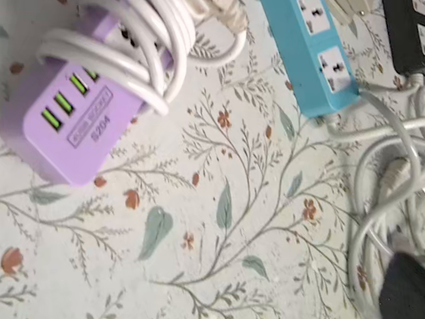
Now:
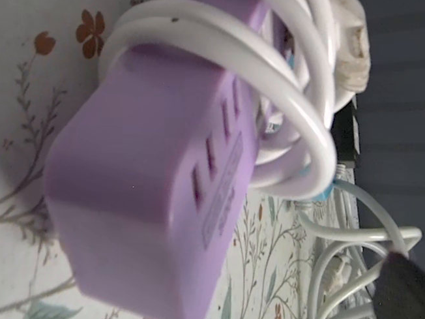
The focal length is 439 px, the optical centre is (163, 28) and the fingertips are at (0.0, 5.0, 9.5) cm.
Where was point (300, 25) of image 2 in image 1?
[129, 20]
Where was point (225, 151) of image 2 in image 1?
[85, 98]
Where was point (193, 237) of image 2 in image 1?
[56, 143]
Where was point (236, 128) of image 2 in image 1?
[96, 85]
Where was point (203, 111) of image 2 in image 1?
[50, 83]
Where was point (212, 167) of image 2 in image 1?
[68, 108]
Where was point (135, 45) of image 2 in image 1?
[44, 57]
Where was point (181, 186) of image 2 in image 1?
[33, 122]
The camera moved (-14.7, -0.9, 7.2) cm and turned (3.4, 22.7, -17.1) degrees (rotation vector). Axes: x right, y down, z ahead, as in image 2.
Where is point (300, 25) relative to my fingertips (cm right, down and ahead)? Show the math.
Same point in image 1: (129, 20)
Lens distortion: small
Corrected for the turn = (129, 20) rotated by (-3.4, -22.7, 17.1) degrees = (-59, 8)
Disparity in x = -59 - 300 = -359 px
Pixels from centre = -59 - 163 = -222 px
Depth = (focal length * move right - pixels from centre * move ahead) / disparity = (439 * (-14.7) - (-222) * 7.2) / (-359) = (-6453.3 - (-1598.4)) / (-359) = -4854.9 / (-359) = 13.5 cm
Right of the camera = (x - centre x) * depth / focal length = (300 - 163) * 13.5 / 439 = 4.2 cm
Down from the camera = (y - centre y) * depth / focal length = (25 - 28) * 13.5 / 439 = -0.1 cm
Offset = (right, down, depth) - fingertips = (4.2, -0.1, 13.5) - (0.0, 5.0, 9.5) = (4.2, -5.1, 4.0) cm
If I closed now, would that point be between the fingertips? no
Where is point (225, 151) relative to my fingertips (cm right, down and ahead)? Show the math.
Same point in image 1: (85, 98)
Lens distortion: small
Corrected for the turn = (85, 98) rotated by (-3.4, -22.7, 17.1) degrees = (-146, 80)
Disparity in x = -146 - 225 = -371 px
Pixels from centre = -146 - 163 = -309 px
Depth = (focal length * move right - pixels from centre * move ahead) / disparity = (439 * (-14.7) - (-309) * 7.2) / (-371) = (-6453.3 - (-2224.8)) / (-371) = -4228.5 / (-371) = 11.4 cm
Right of the camera ≈ 1.6 cm
Down from the camera ≈ 3.0 cm
Offset = (right, down, depth) - fingertips = (1.6, 3.0, 11.4) - (0.0, 5.0, 9.5) = (1.6, -2.0, 1.9) cm
If I closed now, would that point be between the fingertips? no
